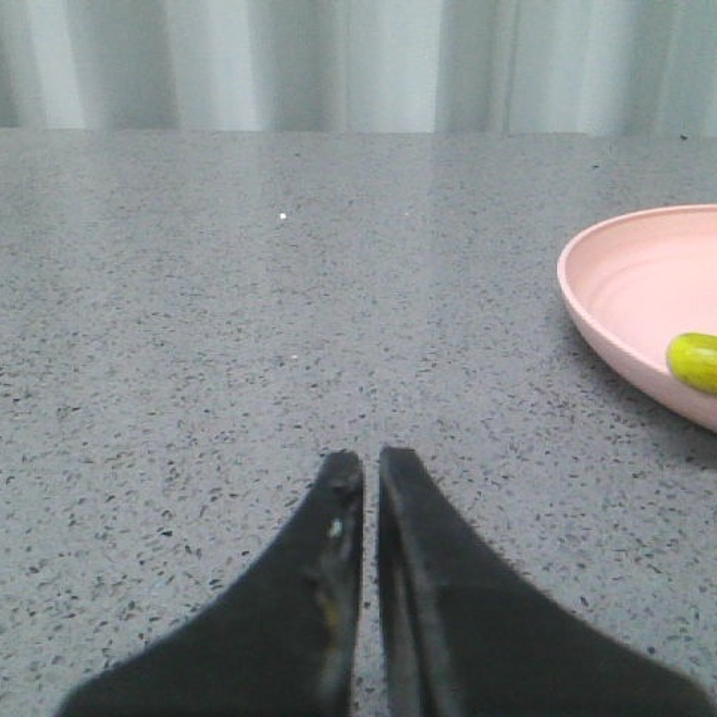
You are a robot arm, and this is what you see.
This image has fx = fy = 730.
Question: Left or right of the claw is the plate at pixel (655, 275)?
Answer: Right.

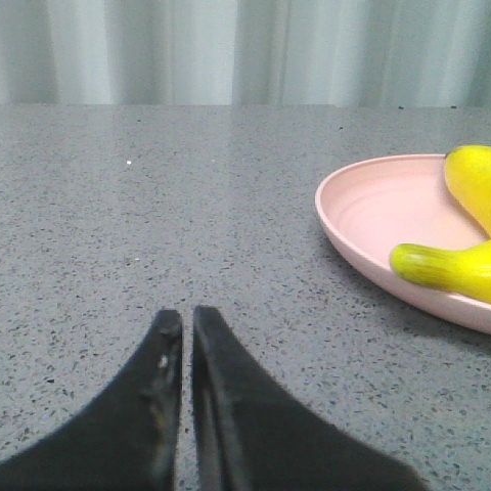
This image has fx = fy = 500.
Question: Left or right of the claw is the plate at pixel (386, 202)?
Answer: Right.

